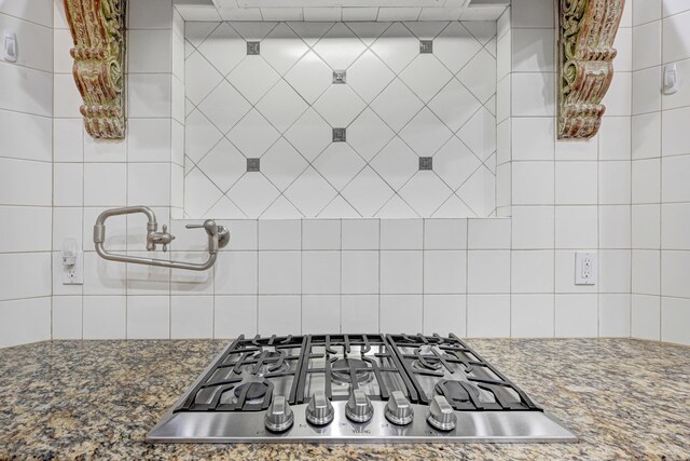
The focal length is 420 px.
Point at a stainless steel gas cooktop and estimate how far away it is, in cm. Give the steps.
Pixel: (354, 395)
Endpoints: (185, 395), (574, 437)
Span in the image = √((574 − 185)² + (437 − 395)²) = 391 px
True span ≈ 86.9 cm
Distance from the camera = focal length × true span ÷ span in the image = 420 × 86.9 ÷ 391 = 93.3 cm
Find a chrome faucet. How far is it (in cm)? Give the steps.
Pixel: (160, 240)
Endpoints: (94, 232), (224, 246)
Span in the image = √((224 − 94)² + (246 − 232)²) = 131 px
True span ≈ 42.5 cm
Distance from the camera = focal length × true span ÷ span in the image = 420 × 42.5 ÷ 131 = 136.3 cm
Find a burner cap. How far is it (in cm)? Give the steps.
Pixel: (349, 365)
Endpoints: (331, 366), (371, 374)
Span in the image = √((371 − 331)² + (374 − 366)²) = 41 px
True span ≈ 10.1 cm
Distance from the camera = focal length × true span ÷ span in the image = 420 × 10.1 ÷ 41 = 103.5 cm
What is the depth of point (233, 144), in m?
1.556
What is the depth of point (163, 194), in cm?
143.9
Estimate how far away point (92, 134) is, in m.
1.423
